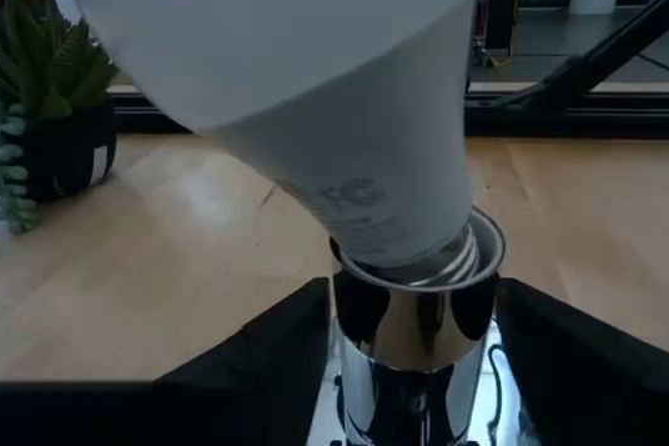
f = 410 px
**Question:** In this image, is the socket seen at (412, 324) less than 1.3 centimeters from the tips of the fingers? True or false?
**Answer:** false

